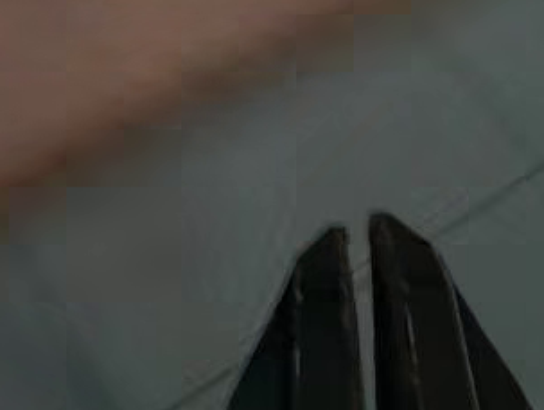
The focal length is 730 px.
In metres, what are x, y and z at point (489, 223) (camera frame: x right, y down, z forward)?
(0.248, 0.021, 0.827)

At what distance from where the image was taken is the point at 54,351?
33.15 inches

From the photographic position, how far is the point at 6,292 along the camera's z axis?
86.4 centimetres

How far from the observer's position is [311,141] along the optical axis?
2.873 feet

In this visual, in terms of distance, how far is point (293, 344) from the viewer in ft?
0.264

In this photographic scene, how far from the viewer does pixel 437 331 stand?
0.081m

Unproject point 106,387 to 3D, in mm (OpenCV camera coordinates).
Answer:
(-184, 202, 827)

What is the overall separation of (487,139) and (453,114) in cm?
5.2

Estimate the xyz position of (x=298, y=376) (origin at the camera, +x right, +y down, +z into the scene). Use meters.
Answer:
(0.003, 0.018, 0.076)

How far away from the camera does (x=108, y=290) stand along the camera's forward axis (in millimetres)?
850

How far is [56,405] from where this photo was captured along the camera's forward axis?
32.69 inches

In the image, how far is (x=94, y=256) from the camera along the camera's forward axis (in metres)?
0.862

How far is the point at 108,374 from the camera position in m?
0.829
